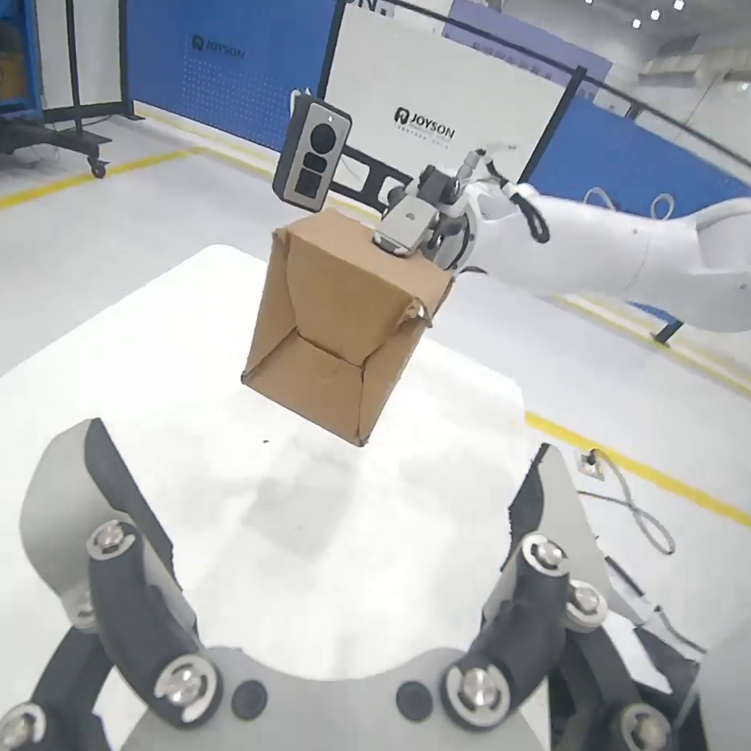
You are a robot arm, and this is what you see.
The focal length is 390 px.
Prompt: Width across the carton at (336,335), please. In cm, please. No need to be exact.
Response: 7 cm

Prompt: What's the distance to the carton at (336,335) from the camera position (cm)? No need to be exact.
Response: 18 cm

